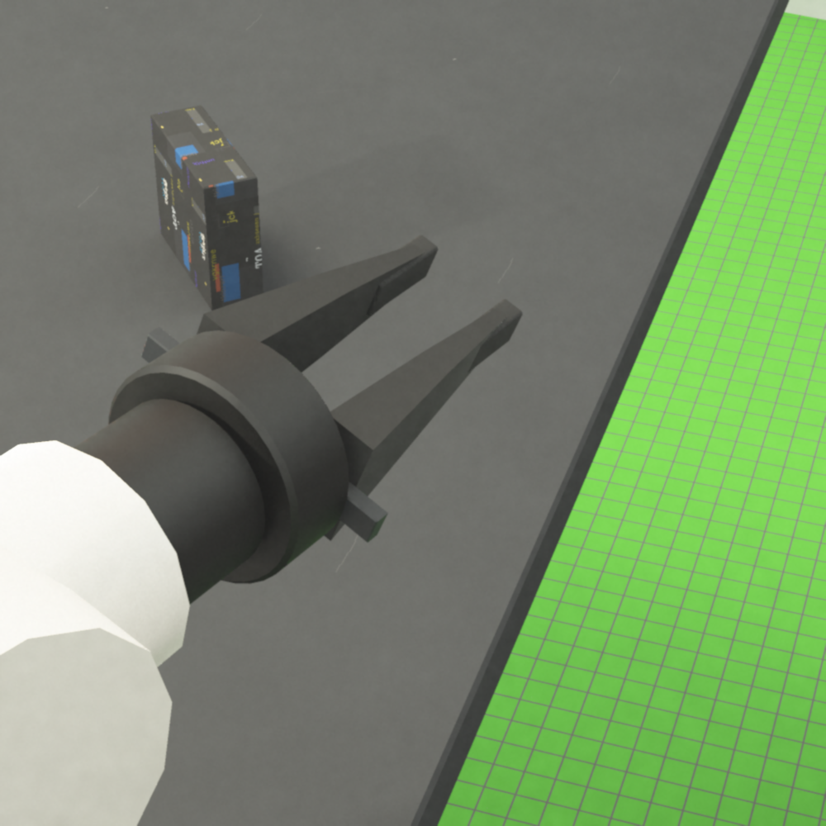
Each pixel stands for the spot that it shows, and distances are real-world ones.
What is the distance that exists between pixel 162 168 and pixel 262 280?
8.4cm

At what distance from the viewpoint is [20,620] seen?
43.5cm

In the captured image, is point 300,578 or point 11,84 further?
point 11,84

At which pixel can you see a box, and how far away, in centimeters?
(207,206), 94.7 centimeters

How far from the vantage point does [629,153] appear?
44.16 inches

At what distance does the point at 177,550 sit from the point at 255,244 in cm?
47.2

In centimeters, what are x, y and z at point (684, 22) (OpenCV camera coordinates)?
(17.9, -25.7, 126.7)

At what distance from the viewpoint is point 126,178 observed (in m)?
1.097

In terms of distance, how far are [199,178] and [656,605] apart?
125.6 centimetres

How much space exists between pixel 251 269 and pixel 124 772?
0.530 meters

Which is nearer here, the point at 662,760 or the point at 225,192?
the point at 225,192

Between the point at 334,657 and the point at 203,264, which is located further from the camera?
the point at 203,264

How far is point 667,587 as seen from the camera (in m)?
2.126

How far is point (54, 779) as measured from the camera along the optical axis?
0.456 metres

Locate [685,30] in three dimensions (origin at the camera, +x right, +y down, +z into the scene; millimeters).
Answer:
(178, -250, 1257)

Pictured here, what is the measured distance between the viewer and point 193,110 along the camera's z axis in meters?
1.007

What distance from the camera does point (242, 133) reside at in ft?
3.742

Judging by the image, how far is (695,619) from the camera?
6.839 feet
